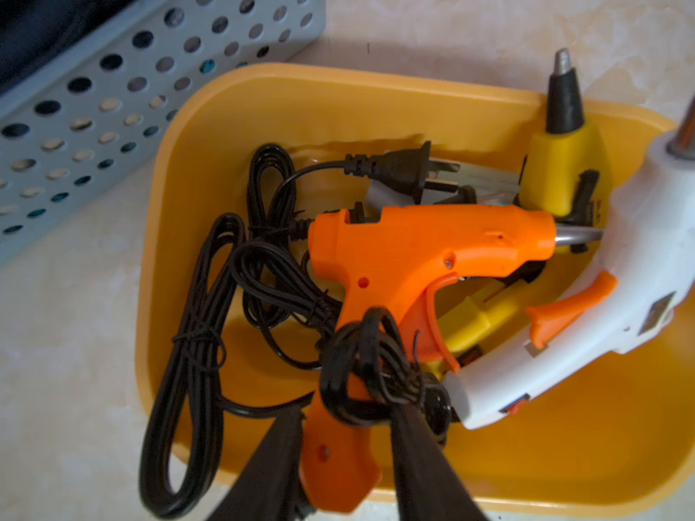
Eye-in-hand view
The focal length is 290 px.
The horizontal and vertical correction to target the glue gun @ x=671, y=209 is 0.097 m to the right and 0.061 m up.
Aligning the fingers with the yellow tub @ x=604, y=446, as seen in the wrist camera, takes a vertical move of 0.058 m down.
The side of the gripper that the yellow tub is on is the right.
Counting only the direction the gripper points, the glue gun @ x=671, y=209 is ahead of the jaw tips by 0.021 m.
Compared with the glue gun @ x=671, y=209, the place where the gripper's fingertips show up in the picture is lower.
